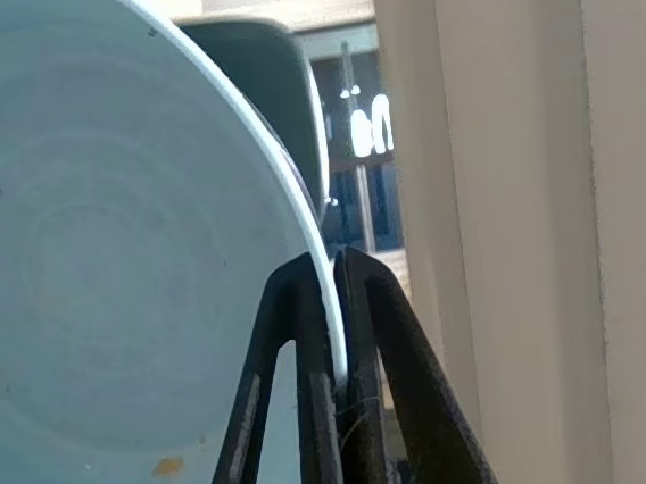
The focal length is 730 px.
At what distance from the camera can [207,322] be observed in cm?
14.5

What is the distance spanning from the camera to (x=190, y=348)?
0.147 meters

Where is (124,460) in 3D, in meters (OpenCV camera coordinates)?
(-0.043, 0.048, 0.153)

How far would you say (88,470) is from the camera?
0.152 meters

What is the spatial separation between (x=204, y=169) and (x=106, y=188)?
0.021m

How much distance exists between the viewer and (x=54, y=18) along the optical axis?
12.1 cm

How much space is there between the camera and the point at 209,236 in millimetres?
138

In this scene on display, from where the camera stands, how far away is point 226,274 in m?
0.140

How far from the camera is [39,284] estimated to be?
14.7 centimetres

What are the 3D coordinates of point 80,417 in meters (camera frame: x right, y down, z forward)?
(-0.053, 0.038, 0.153)

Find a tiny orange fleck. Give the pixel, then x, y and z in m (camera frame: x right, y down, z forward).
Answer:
[165,466], at (-0.034, 0.048, 0.152)

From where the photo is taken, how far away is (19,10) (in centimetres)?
11.8
